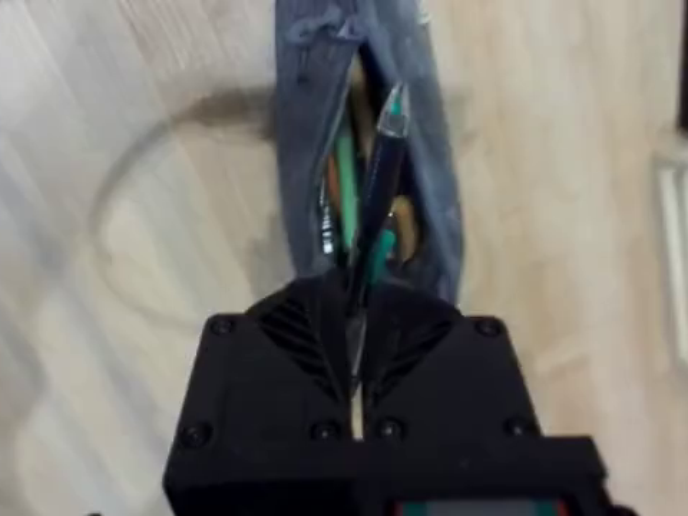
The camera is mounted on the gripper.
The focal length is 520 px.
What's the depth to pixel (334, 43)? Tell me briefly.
It's roughly 23.7 centimeters from the lens.

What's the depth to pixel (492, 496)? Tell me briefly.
It's roughly 9.7 centimeters from the lens.

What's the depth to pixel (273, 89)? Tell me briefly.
It's roughly 32.6 centimeters from the lens.

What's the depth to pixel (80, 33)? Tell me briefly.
It's roughly 30.2 centimeters from the lens.

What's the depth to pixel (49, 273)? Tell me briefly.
It's roughly 34.2 centimeters from the lens.

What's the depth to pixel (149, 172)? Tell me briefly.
It's roughly 33.1 centimeters from the lens.

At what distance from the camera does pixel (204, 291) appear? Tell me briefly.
Roughly 36.1 centimeters.

